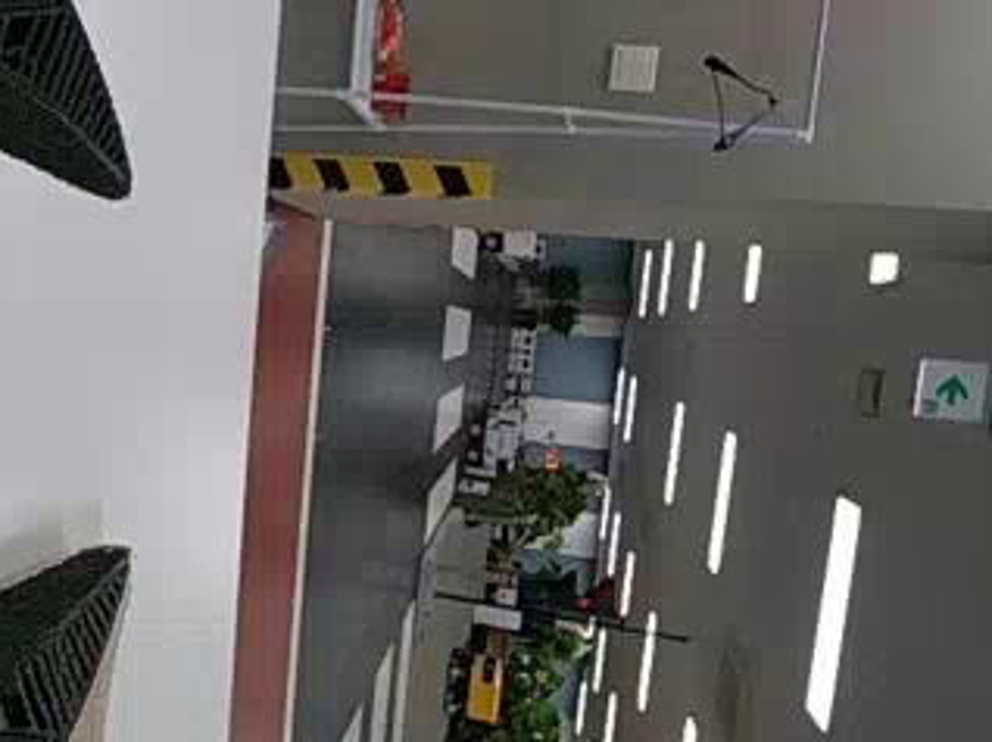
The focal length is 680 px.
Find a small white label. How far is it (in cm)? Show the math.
Location: (953, 397)
Opposite edges: (951, 418), (956, 362)
Apparent span = √((956 - 951)² + (418 - 362)²) = 56 px
Physical span ≈ 21.3 cm
Distance from the camera = focal length × physical span / apparent span = 680 × 21.3 / 56 = 258.6 cm
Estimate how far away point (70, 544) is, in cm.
32.8
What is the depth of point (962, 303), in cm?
281.3
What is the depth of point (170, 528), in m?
0.413
